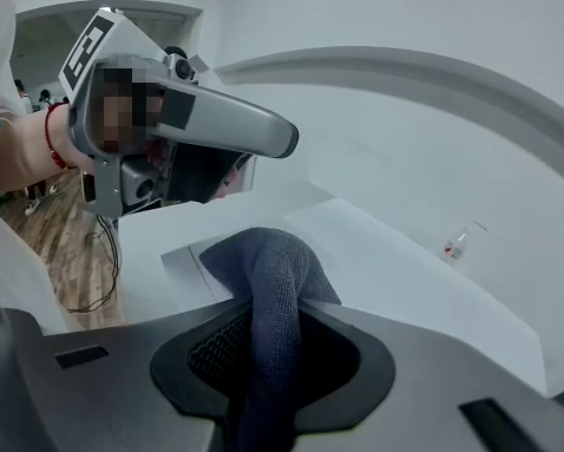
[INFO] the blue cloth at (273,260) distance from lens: 10.8 centimeters
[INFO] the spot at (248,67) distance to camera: 118.7 centimeters
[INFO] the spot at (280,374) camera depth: 7.7 centimeters
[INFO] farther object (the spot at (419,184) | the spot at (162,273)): the spot at (419,184)
